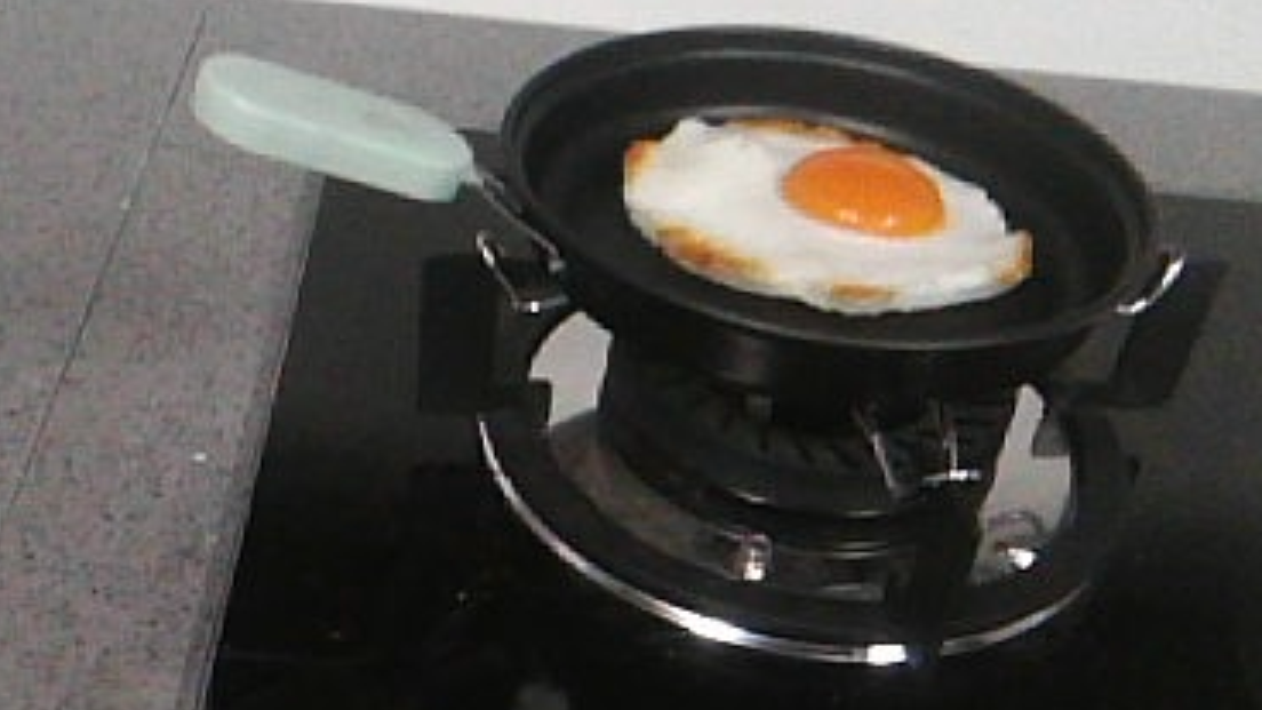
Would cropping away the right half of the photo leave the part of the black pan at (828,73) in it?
no
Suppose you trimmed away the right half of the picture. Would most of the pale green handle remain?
yes
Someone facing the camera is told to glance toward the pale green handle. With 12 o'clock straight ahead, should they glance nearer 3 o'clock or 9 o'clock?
3 o'clock
